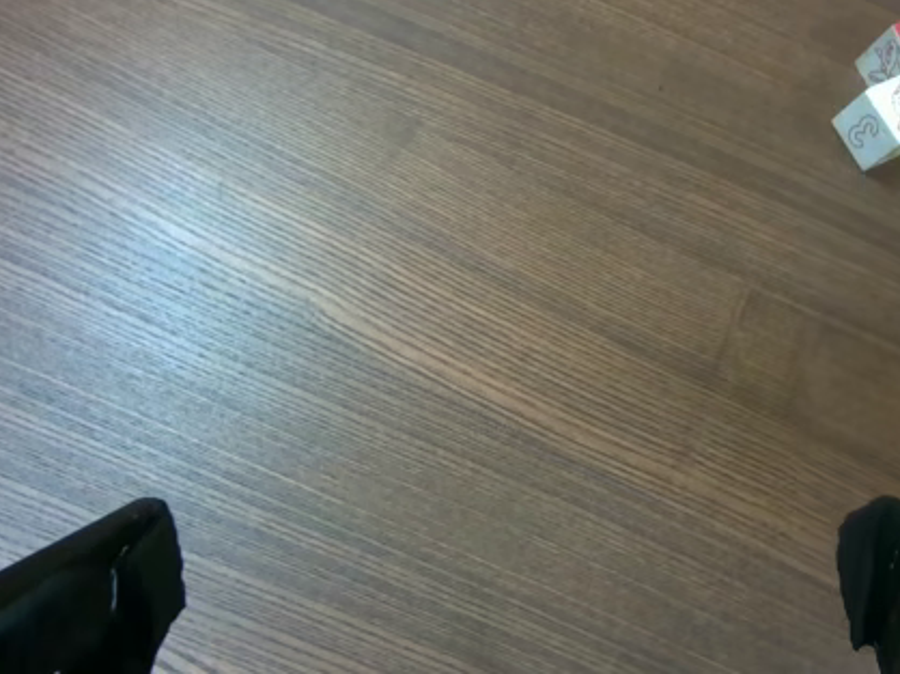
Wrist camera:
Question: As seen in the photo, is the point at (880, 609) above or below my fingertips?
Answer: below

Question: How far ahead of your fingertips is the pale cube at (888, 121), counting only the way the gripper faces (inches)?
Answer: 9.6 in

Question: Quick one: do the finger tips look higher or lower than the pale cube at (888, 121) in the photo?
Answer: lower

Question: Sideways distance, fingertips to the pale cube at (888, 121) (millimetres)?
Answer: 164 mm to the right

